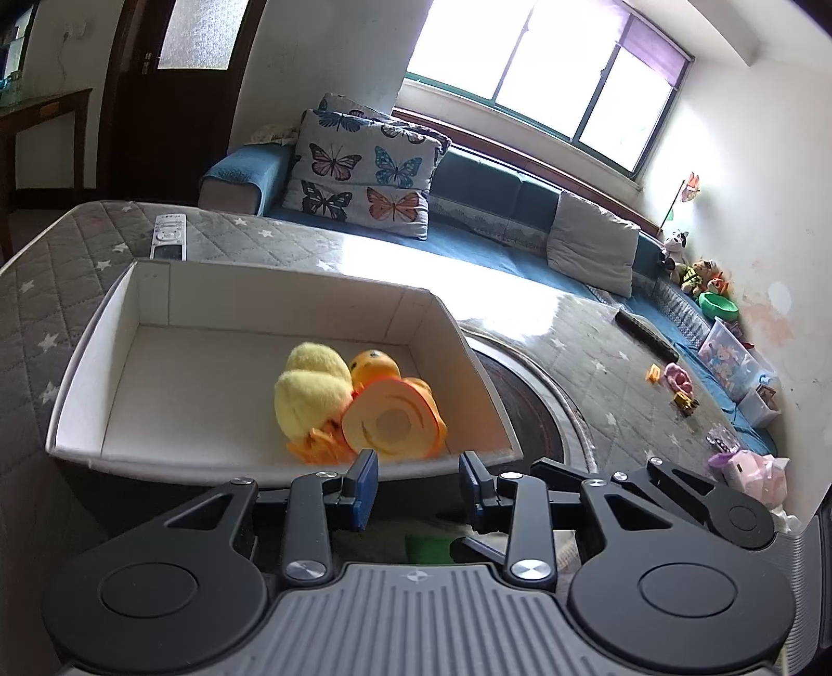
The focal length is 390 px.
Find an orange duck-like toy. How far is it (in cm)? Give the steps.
Position in the image: (394, 416)
Opposite edges: (353, 401), (439, 415)
Span in pixels = sqrt((439 - 353)**2 + (415 - 401)**2) = 87 px
Actual span ~ 5.3 cm
Depth = focal length * actual span / span in pixels = 390 * 5.3 / 87 = 23.8 cm
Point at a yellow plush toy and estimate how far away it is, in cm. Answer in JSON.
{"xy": [309, 390], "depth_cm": 22.9}
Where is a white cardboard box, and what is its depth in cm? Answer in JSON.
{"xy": [104, 364], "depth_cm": 20.1}
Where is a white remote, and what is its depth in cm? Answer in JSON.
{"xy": [169, 237], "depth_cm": 38.4}
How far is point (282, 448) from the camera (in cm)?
25.6
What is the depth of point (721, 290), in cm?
179.7
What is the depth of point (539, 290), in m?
0.658
